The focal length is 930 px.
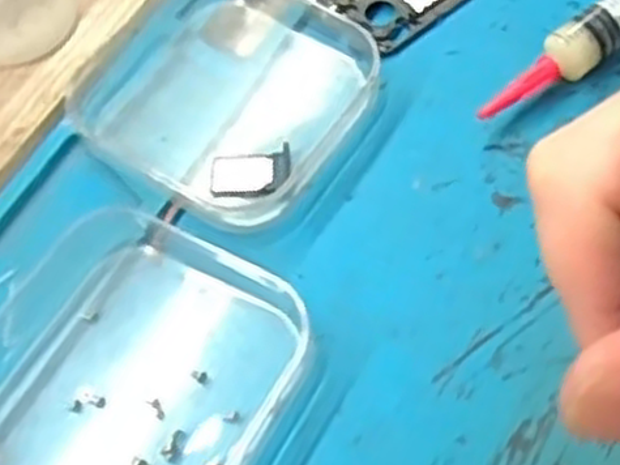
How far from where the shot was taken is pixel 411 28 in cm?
25.3

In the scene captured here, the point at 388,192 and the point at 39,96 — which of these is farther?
the point at 39,96

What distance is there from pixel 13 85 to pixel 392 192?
0.391 feet

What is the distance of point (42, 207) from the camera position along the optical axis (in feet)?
0.82

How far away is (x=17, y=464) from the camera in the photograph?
21.3 centimetres

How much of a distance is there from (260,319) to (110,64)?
92mm

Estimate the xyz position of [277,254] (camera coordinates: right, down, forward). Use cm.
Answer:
(-0.7, 0.5, 22.8)

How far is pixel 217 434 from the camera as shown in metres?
0.21

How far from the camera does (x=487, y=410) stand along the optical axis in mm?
200

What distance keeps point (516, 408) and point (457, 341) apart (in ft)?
0.07

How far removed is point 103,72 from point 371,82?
0.244 ft

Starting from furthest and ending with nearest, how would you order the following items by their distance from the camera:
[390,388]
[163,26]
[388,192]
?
[163,26] > [388,192] > [390,388]

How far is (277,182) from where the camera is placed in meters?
0.24

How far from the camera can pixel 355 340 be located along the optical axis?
0.21 m

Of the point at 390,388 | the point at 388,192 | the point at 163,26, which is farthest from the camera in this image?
the point at 163,26

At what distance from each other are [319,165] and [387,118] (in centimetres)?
2.2

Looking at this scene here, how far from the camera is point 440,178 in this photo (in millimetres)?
231

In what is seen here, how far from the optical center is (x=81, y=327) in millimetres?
226

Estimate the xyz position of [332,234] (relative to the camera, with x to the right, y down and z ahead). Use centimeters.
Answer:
(0.6, 0.0, 22.9)

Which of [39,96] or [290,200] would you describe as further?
[39,96]

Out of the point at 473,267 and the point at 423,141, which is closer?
the point at 473,267

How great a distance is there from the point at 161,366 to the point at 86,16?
122 mm

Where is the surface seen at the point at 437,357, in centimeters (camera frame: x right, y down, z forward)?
(2.9, 2.8, 20.8)
